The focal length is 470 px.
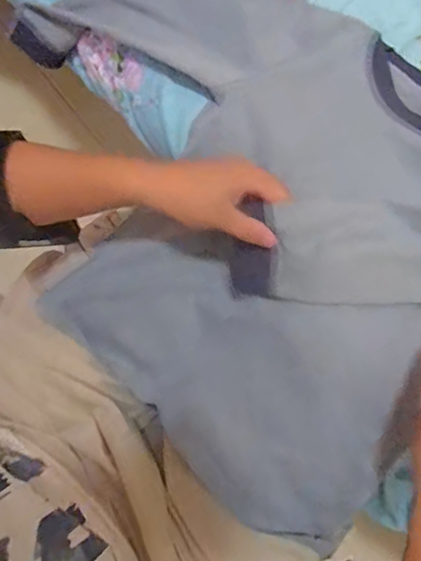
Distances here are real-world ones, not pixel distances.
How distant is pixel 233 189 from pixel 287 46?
177 mm

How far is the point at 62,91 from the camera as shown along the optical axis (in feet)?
3.57

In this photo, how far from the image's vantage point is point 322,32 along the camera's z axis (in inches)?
16.53

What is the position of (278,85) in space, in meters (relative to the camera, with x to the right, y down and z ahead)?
(0.064, -0.183, 0.418)

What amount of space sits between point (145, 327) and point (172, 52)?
25.7 centimetres

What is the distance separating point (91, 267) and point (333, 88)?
27.7 cm

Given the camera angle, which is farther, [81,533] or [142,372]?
[142,372]

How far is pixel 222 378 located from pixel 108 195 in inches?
7.14

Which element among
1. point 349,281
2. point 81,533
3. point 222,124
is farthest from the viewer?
point 222,124

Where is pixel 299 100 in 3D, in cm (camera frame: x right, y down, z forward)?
(8.4, -17.0, 41.9)

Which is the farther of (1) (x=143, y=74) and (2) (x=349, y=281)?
(1) (x=143, y=74)

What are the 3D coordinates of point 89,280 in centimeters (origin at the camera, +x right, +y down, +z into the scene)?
(-10.3, -0.4, 42.6)

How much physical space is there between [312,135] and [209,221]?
0.14 m

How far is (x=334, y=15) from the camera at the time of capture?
0.42 m

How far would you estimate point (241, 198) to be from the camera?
352 millimetres

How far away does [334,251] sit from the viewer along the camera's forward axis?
0.38 meters

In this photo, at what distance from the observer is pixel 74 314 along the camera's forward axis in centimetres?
43.3

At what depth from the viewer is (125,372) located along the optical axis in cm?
44.0

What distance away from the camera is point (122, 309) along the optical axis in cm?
43.2

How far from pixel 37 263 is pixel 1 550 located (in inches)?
10.51

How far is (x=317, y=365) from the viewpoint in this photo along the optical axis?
39.3 cm

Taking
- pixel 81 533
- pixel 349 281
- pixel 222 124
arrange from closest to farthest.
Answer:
pixel 81 533, pixel 349 281, pixel 222 124

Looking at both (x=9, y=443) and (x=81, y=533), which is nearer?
(x=81, y=533)
